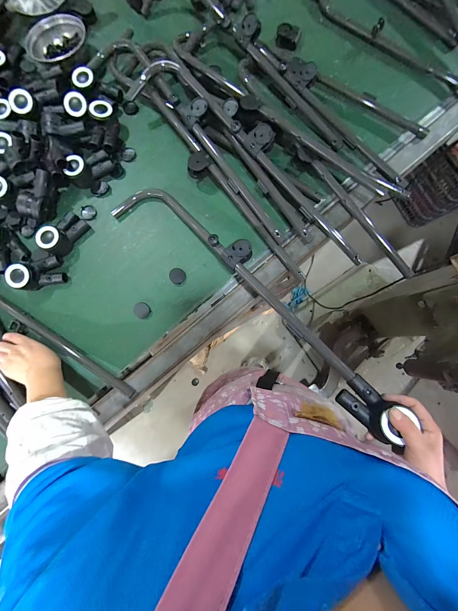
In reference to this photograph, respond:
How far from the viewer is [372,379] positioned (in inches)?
51.84

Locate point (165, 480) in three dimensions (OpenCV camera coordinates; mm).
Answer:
(-61, 167, 246)

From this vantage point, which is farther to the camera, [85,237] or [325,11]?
[325,11]

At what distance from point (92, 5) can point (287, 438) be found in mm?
1122

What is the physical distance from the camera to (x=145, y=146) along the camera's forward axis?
63.2 cm

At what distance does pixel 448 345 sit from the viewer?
1.590ft

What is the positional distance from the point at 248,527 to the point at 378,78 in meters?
0.926

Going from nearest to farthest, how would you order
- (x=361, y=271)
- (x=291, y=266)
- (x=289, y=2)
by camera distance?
(x=291, y=266)
(x=289, y=2)
(x=361, y=271)

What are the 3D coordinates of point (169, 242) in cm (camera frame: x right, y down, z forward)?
(-13.6, -14.3, 58.5)

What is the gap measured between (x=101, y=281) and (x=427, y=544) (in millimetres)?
623

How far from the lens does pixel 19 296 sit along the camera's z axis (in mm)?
571

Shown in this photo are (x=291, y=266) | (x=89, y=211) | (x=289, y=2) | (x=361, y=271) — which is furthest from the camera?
(x=361, y=271)

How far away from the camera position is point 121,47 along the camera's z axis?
1.955ft

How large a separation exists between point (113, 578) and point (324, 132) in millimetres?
789

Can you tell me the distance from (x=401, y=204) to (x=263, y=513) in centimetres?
173.5

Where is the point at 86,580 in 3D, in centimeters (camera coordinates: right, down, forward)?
(-9.1, 17.5, 16.4)

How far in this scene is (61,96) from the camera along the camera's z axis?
59.2 centimetres

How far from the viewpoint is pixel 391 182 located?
57.6 cm

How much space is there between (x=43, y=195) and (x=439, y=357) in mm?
863

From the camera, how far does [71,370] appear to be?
1.794 ft

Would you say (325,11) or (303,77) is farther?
(325,11)

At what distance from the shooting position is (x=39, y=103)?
59.3 cm

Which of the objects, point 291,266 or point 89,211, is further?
point 89,211
